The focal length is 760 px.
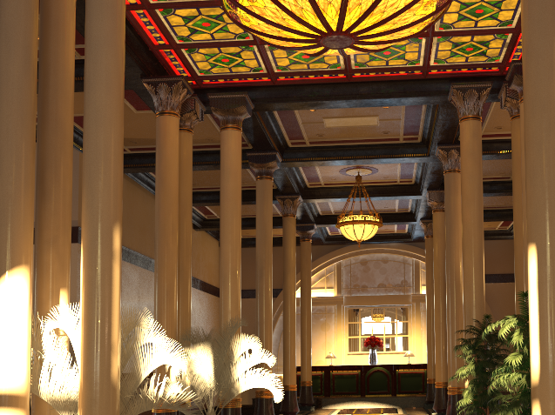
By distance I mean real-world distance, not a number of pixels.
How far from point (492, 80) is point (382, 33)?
11.6 ft

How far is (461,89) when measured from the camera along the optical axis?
12.3m

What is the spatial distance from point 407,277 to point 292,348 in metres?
9.70

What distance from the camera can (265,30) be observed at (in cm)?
1027

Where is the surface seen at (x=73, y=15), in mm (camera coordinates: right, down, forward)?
(-2116, -1961, 8410)

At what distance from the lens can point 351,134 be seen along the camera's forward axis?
16.0m

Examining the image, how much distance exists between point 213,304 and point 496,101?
16.3 m

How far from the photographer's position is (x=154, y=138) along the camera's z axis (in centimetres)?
1637

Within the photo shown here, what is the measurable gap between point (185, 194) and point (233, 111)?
156 centimetres

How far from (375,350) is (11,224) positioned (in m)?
19.5

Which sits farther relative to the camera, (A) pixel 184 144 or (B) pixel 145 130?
(B) pixel 145 130

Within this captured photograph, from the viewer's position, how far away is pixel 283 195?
20075 mm

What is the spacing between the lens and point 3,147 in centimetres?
714

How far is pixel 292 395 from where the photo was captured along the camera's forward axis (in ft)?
62.8

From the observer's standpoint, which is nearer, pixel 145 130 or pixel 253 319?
pixel 145 130

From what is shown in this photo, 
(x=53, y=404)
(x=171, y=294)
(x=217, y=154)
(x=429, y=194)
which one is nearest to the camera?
(x=53, y=404)

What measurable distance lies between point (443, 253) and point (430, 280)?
407 cm

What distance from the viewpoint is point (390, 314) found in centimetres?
2780

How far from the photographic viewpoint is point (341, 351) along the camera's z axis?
90.8ft

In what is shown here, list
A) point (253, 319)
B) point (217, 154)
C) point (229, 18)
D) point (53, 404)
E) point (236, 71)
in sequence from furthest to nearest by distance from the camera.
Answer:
point (253, 319) → point (217, 154) → point (236, 71) → point (229, 18) → point (53, 404)

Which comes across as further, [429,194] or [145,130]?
[429,194]

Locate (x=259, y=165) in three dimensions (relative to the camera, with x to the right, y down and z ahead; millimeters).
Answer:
(-370, -847, 16162)

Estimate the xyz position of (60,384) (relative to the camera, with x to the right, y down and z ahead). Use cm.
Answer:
(-201, 167, 716)
